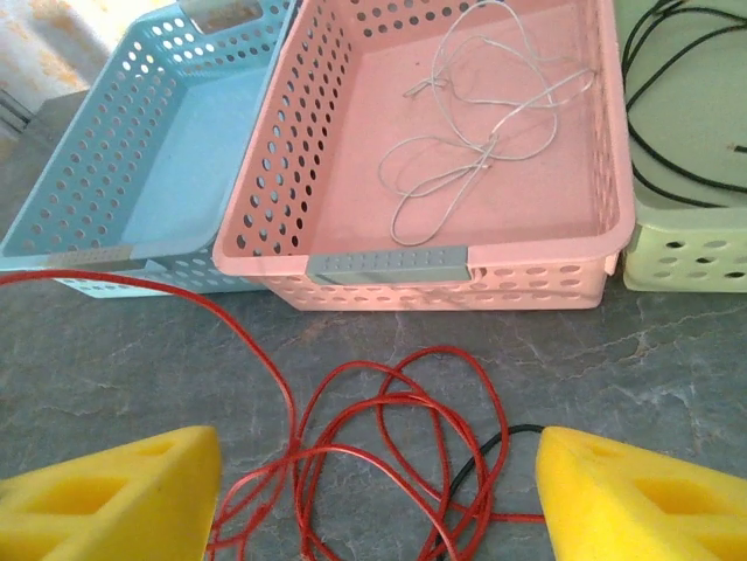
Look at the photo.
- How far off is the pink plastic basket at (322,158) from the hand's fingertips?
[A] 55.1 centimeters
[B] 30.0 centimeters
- B
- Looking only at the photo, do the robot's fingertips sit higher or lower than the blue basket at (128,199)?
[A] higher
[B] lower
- B
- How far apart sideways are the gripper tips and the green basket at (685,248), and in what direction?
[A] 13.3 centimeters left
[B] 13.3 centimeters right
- B
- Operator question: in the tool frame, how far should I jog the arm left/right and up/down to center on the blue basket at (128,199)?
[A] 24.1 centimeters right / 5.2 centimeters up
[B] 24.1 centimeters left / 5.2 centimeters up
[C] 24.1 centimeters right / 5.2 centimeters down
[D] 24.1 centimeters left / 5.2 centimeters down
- D
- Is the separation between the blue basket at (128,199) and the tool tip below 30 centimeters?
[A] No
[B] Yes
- A
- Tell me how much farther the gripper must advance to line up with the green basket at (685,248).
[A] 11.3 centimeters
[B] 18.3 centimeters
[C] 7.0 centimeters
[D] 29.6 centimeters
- A
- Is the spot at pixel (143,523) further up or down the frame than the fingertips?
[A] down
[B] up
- A
